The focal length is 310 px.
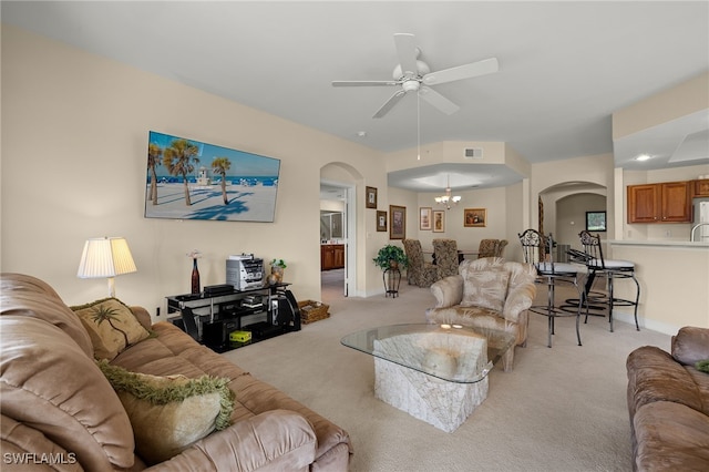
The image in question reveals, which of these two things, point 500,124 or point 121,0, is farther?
point 500,124

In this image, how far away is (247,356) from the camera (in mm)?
3035

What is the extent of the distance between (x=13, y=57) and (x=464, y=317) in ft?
13.9

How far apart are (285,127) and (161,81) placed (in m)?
1.52

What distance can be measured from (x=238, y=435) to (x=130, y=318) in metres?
1.67

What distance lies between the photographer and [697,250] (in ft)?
11.0

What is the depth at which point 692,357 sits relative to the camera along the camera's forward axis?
5.71 feet

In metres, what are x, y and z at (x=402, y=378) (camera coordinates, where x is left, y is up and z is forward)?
(-0.33, -0.96, 2.08)

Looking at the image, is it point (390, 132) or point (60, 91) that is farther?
point (390, 132)

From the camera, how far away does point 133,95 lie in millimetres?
2953

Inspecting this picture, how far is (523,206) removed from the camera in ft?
22.7

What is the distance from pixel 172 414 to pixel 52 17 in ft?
9.95

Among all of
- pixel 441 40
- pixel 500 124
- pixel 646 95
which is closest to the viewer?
pixel 441 40

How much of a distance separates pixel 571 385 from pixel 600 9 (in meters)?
2.77

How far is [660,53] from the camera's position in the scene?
2.70m

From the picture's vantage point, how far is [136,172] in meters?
2.99

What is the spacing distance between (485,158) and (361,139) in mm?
2167

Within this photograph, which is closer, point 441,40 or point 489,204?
point 441,40

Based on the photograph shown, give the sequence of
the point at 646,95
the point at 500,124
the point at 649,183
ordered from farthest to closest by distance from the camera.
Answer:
the point at 649,183 → the point at 500,124 → the point at 646,95

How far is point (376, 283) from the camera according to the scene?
19.7 ft

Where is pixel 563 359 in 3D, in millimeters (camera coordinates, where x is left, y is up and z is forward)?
(-1962, -1161, 2889)

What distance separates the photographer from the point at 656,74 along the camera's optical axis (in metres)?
3.06

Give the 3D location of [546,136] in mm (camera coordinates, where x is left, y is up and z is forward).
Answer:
(-3126, 1613, 5000)
